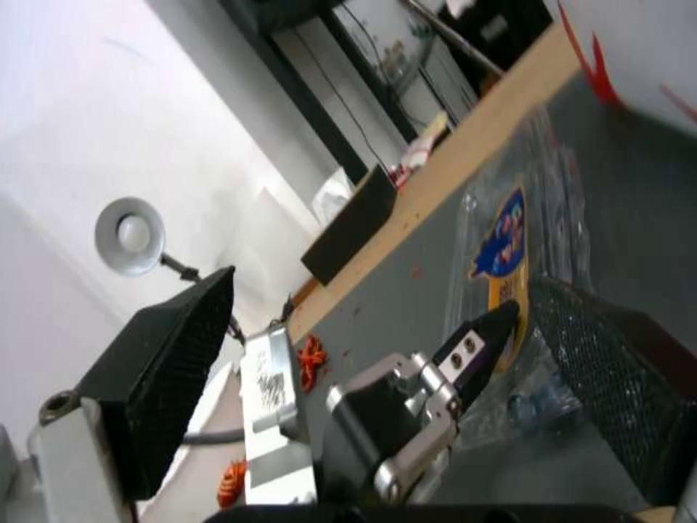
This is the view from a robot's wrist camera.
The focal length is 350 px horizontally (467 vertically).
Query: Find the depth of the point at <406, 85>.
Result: The point at <406, 85> sits about 169.5 cm away.
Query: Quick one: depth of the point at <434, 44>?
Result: About 225.3 cm from the camera.
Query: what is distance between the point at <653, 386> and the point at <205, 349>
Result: Just about 10.9 cm.
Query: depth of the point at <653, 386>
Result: About 7.1 cm from the camera.
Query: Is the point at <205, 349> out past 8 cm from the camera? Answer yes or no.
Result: yes
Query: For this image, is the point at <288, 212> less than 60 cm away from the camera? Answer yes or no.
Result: no
